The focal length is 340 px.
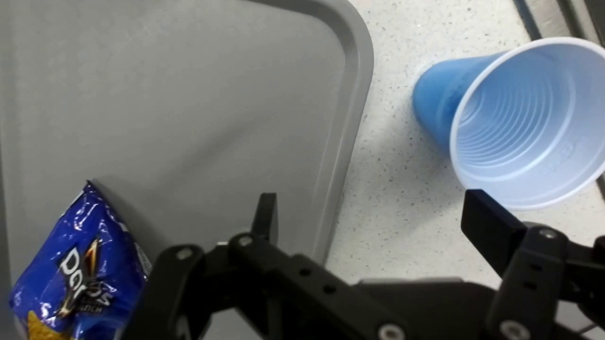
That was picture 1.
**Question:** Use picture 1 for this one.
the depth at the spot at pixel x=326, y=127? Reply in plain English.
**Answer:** Measured from the camera, the spot at pixel x=326, y=127 is 29.1 centimeters away.

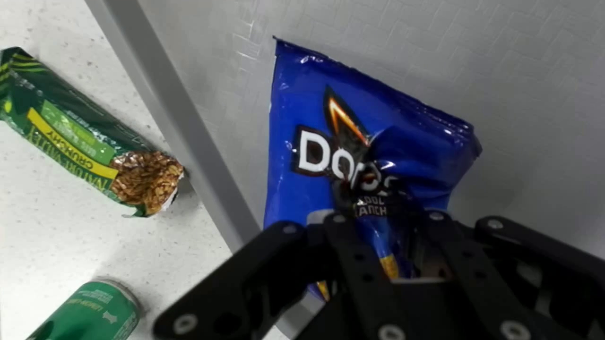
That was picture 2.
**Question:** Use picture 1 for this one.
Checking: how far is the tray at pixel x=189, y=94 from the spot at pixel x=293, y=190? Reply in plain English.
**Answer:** The tray at pixel x=189, y=94 and the spot at pixel x=293, y=190 sit about 11.9 centimeters from each other.

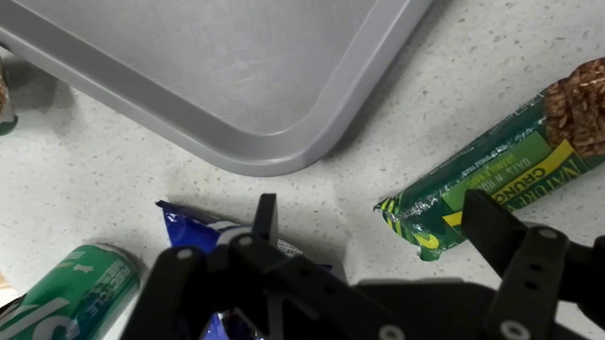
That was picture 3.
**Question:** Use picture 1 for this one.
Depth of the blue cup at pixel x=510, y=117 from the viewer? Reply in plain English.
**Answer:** Judging by eye, the blue cup at pixel x=510, y=117 is 25.5 centimeters from the camera.

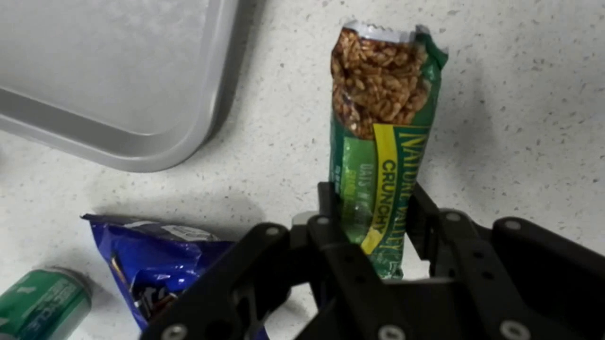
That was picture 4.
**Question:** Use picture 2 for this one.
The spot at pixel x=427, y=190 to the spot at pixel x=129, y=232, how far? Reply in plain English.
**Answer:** The estimated distance from the spot at pixel x=129, y=232 to the spot at pixel x=427, y=190 is 22.6 centimeters.

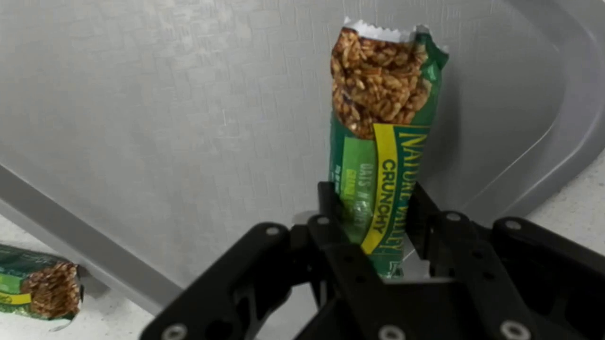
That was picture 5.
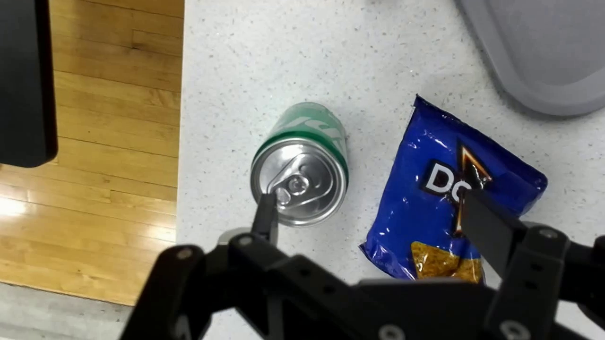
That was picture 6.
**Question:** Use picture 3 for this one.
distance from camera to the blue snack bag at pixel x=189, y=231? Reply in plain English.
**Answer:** The picture puts the blue snack bag at pixel x=189, y=231 at a depth of 21.1 centimeters.

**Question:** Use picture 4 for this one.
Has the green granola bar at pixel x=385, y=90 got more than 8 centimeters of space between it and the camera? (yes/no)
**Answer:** Yes.

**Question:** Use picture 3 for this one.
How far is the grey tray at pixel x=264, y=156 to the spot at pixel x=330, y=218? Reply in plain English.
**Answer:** The estimated distance from the spot at pixel x=330, y=218 to the grey tray at pixel x=264, y=156 is 6.3 centimeters.

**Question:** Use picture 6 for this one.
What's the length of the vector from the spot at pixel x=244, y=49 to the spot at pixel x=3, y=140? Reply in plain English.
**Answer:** The straight-line distance between the spot at pixel x=244, y=49 and the spot at pixel x=3, y=140 is 23.5 centimeters.

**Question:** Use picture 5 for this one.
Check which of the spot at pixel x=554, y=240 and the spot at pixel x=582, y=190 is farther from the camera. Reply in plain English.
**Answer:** When the spot at pixel x=554, y=240 and the spot at pixel x=582, y=190 are compared by camera distance, the farther is the spot at pixel x=582, y=190.

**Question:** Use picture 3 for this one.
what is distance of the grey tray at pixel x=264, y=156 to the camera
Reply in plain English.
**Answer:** The grey tray at pixel x=264, y=156 has a depth from the camera of 19.4 centimeters.

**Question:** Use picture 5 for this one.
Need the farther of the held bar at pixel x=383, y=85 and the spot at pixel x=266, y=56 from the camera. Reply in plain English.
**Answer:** Out of the held bar at pixel x=383, y=85 and the spot at pixel x=266, y=56, the one further from the camera is the spot at pixel x=266, y=56.

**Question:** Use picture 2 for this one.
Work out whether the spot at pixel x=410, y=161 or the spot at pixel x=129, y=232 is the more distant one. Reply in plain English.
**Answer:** In terms of distance to the camera, between the spot at pixel x=410, y=161 and the spot at pixel x=129, y=232 the larger belongs to the spot at pixel x=129, y=232.

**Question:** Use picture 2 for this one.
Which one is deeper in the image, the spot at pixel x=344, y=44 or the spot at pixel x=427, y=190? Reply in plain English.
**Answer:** Out of the spot at pixel x=427, y=190 and the spot at pixel x=344, y=44, the one further from the camera is the spot at pixel x=344, y=44.

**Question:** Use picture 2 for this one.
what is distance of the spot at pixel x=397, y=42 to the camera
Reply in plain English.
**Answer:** The camera is separated from the spot at pixel x=397, y=42 by 18.4 centimeters.

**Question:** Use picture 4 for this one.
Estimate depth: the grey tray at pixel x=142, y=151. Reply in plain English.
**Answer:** The camera is separated from the grey tray at pixel x=142, y=151 by 21.2 centimeters.

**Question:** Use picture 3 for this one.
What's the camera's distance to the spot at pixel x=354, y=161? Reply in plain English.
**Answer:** The distance between the lens and the spot at pixel x=354, y=161 is 20.3 centimeters.

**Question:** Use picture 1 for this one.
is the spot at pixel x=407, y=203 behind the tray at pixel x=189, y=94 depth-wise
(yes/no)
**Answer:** Yes.

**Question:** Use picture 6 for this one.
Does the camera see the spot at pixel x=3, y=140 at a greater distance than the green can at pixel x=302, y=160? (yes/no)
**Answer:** Yes.

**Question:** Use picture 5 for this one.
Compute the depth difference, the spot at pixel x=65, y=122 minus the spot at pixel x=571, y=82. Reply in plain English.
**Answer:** The depth gap between the spot at pixel x=571, y=82 and the farther spot at pixel x=65, y=122 is 4.2 centimeters.

